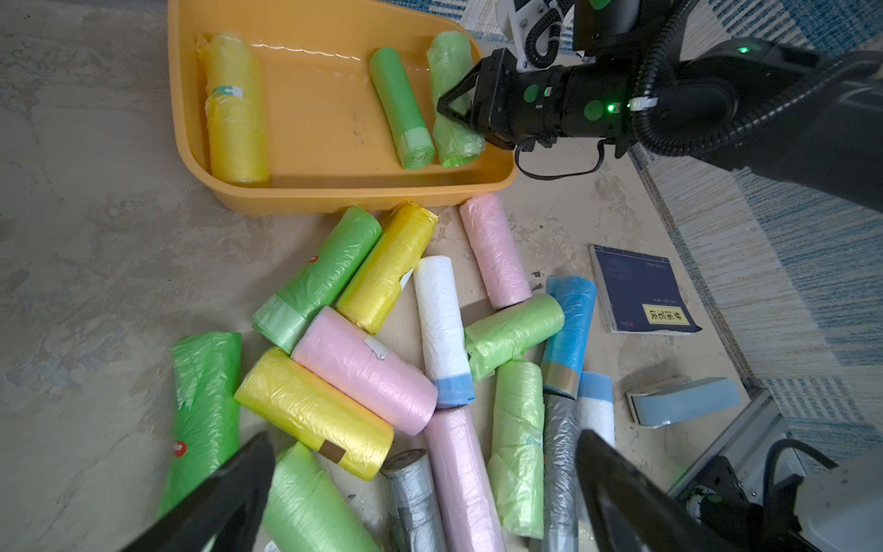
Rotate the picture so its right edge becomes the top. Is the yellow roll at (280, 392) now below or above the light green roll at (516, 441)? Below
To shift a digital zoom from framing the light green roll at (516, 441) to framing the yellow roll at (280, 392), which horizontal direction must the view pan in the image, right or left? Left
